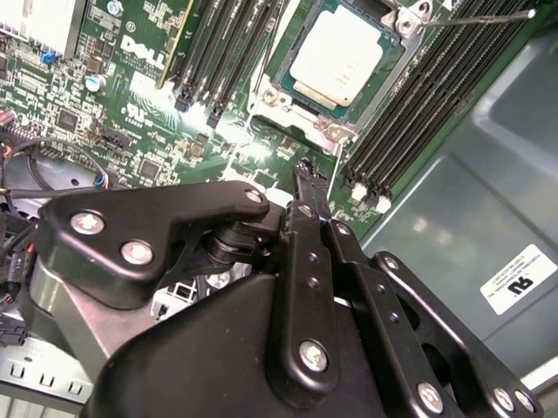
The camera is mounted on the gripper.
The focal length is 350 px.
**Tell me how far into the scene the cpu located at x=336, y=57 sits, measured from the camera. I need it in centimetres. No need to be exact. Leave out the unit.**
19

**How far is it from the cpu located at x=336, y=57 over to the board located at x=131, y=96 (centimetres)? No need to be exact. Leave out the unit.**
13

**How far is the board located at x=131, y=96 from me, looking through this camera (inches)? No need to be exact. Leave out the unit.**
8

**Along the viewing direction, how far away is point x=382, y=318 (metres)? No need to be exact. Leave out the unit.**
0.08

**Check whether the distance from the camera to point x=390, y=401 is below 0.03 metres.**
No

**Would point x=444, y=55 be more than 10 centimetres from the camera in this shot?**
Yes

